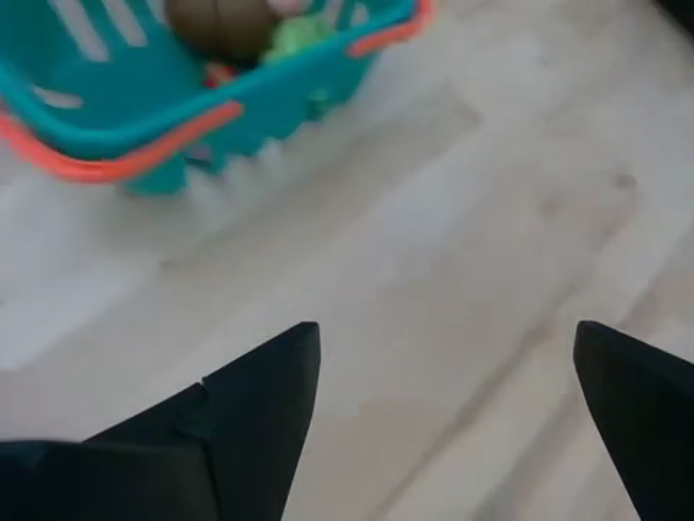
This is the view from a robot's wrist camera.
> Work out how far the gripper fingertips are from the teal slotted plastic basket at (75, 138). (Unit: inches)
7.2 in
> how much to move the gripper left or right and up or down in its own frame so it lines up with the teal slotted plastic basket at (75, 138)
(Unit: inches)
left 5.8 in and up 1.5 in
